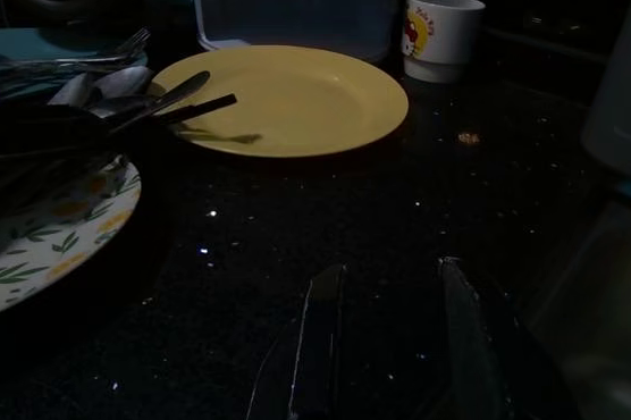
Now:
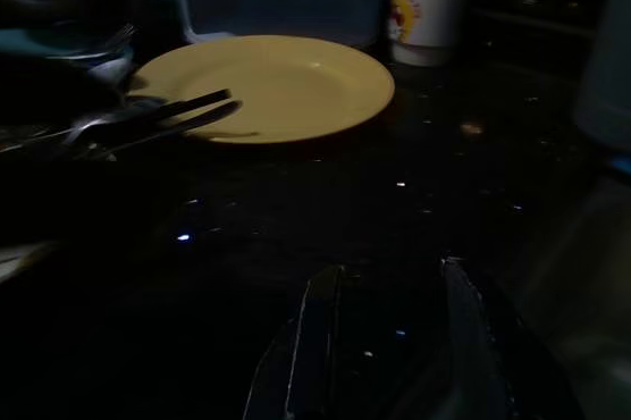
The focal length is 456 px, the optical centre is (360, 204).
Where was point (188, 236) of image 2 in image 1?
[207, 250]
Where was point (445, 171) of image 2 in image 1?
[459, 192]
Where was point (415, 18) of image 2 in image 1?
[429, 35]
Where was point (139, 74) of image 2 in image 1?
[154, 81]
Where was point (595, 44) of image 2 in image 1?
[608, 71]
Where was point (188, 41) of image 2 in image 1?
[203, 48]
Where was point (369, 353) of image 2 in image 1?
[390, 376]
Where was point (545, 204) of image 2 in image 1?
[557, 229]
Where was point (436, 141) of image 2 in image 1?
[449, 160]
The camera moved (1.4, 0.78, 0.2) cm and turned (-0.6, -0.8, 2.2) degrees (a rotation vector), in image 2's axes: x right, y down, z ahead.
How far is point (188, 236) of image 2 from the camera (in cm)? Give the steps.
In image 1: (207, 250)
Lens distortion: small
Corrected for the turn = (207, 250) rotated by (0.6, 0.8, -2.2) degrees = (216, 251)
Parallax in x = 216 - 188 = 28 px
Pixels from centre = 216 - 360 = -144 px
Depth = (focal length × move right - pixels from centre × move ahead) / parallax = (456 × 1.4 - (-144) × 0.2) / 28 = (638.4 - (-28.8)) / 28 = 667.2 / 28 = 23.8 cm
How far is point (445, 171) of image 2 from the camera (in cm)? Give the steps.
In image 1: (459, 192)
Lens distortion: small
Corrected for the turn = (459, 192) rotated by (0.6, 0.8, -2.2) degrees = (465, 183)
Parallax in x = 465 - 445 = 20 px
Pixels from centre = 465 - 360 = 105 px
Depth = (focal length × move right - pixels from centre × move ahead) / parallax = (456 × 1.4 - 105 × 0.2) / 20 = (638.4 - 21) / 20 = 617.4 / 20 = 30.9 cm
